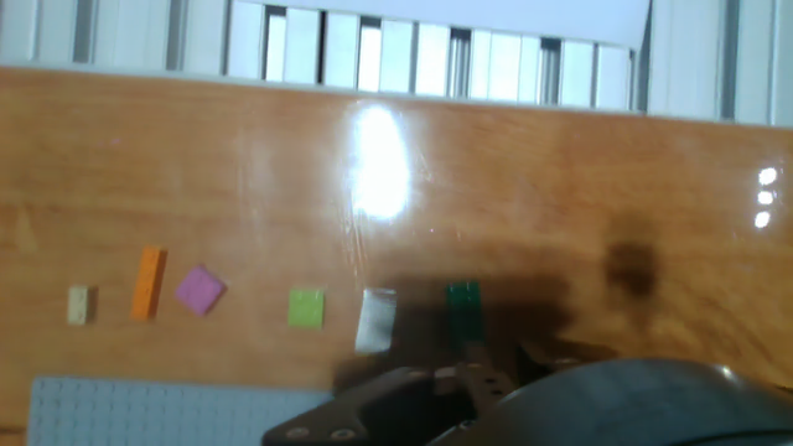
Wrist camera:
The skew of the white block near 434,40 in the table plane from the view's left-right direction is 85°.
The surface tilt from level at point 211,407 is 0°.
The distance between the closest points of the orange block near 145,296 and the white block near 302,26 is 9.9 centimetres.
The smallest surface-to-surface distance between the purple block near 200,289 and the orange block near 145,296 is 1.1 centimetres.
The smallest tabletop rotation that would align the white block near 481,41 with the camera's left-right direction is 87°.
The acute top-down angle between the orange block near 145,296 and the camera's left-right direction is 80°.
